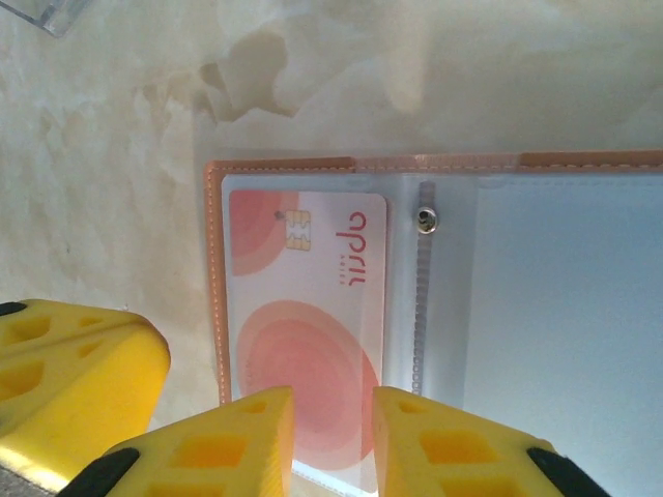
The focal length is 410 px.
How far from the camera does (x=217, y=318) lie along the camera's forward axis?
0.524ft

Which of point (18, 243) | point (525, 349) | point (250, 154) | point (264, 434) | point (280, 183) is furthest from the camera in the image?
point (18, 243)

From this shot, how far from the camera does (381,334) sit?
0.11 metres

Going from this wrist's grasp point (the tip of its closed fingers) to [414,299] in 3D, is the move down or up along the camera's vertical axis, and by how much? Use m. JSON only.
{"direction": "up", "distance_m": 0.023}

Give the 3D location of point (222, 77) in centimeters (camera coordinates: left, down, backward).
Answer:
(3.8, -6.1, -14.0)

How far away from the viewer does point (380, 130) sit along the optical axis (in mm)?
111

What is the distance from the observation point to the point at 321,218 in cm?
11.1

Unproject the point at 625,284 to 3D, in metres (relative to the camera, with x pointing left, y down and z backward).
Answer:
(-0.057, 0.006, -0.079)

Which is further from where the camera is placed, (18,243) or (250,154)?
(18,243)

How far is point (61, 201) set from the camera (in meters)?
0.22

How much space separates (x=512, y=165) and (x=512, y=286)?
0.03m

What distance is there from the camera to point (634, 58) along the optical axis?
7.9cm

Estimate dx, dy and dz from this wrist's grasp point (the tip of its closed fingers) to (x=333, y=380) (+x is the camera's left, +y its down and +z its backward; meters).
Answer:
(0.000, 0.002, -0.025)

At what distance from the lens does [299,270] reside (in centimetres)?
11.8

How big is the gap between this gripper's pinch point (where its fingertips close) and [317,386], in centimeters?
2.8

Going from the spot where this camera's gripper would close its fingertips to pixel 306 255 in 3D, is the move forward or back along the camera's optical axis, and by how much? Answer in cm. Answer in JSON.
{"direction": "forward", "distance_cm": 2.3}

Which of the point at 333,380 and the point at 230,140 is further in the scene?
the point at 230,140

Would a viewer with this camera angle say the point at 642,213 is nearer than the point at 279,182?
Yes

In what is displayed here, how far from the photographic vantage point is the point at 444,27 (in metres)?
0.10

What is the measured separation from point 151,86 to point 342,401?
140 millimetres

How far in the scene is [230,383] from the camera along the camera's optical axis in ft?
0.53

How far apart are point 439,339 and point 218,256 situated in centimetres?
9.0

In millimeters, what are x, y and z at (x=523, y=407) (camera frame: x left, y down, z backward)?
(-44, 36, -93)

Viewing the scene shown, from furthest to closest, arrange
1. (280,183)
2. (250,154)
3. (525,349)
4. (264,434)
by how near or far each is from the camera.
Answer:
1. (250,154)
2. (280,183)
3. (525,349)
4. (264,434)

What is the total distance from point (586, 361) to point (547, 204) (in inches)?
1.34

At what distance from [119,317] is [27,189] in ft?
0.64

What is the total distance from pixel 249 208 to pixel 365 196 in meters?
0.04
